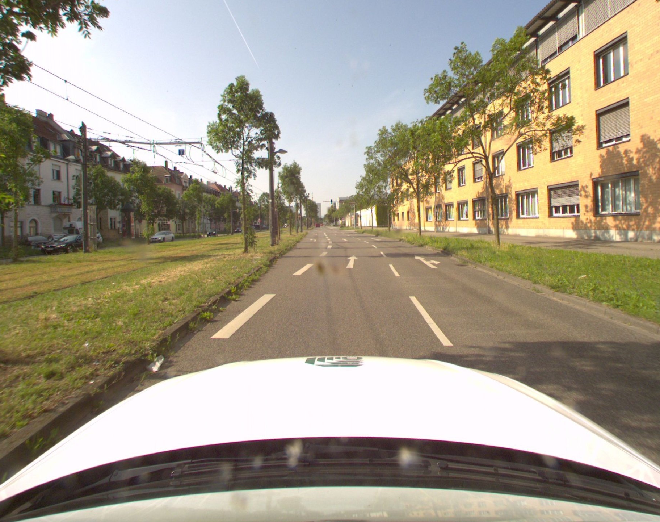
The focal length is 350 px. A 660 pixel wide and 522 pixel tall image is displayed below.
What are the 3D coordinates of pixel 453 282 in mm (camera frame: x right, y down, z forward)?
(3262, 529, 9390)

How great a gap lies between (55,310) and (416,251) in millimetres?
16491

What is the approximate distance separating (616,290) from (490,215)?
25694 millimetres

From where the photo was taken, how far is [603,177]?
1818 centimetres

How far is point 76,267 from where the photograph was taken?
47.6 feet

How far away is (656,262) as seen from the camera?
980 cm

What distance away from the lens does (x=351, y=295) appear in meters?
7.75

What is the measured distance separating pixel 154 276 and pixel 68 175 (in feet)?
167

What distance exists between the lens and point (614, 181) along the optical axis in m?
18.1

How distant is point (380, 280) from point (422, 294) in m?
2.02

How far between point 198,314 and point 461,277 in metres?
7.44

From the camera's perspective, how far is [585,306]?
6510 millimetres

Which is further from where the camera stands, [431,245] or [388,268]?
[431,245]

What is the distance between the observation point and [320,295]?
7.75m

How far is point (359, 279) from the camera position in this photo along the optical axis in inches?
394

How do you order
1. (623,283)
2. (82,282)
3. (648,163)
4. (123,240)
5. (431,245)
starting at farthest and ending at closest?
(123,240), (431,245), (648,163), (82,282), (623,283)

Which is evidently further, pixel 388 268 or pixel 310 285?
pixel 388 268

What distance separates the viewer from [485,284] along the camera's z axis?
908cm

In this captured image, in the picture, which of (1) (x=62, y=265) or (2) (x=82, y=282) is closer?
(2) (x=82, y=282)

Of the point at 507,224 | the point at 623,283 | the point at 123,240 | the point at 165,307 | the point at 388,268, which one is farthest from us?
the point at 123,240

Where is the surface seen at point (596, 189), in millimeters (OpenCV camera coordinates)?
(14443, -3853, 18799)

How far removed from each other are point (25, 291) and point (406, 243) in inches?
895

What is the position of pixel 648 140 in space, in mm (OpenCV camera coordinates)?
(14376, -5408, 15432)
